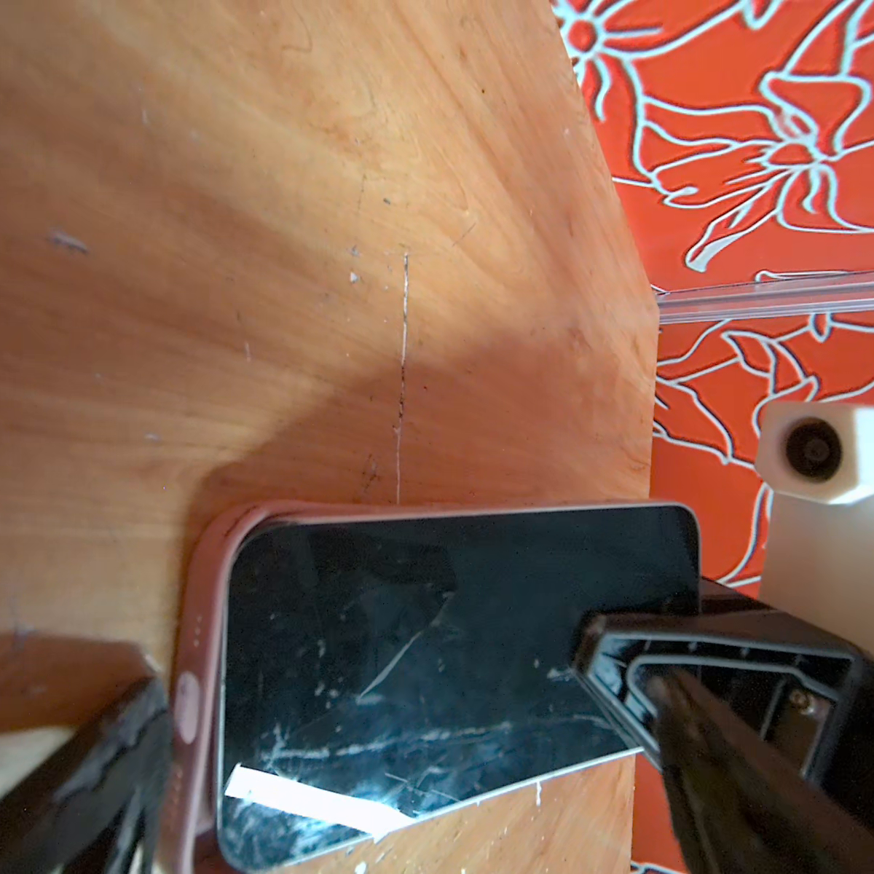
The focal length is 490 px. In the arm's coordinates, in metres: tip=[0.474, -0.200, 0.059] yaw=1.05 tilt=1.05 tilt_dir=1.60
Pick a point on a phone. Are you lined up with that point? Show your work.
Phone: pixel (415, 642)
Where the gripper would land if lowered straight down: (308, 669)
Gap right in the image: about 0.025 m
Gap up in the image: about -0.001 m
Image right, in the arm's axes = (cos(yaw), sin(yaw)) = (cos(1.05), sin(1.05)) = (0.498, 0.867)
Image up, in the arm's axes = (-sin(yaw), cos(yaw)) = (-0.867, 0.498)
Move = gap right * image right + gap up * image up = 0.025 * (0.498, 0.867) + (-0.001) * (-0.867, 0.498) = (0.013, 0.021) m
Target = tip + move = (0.474, -0.200) + (0.013, 0.021) = (0.487, -0.179) m
Length of the move = sqrt(0.013^2 + 0.021^2) = 0.025 m
Lined up (within 0.02 m)? 0.025 >= 0.02, so no
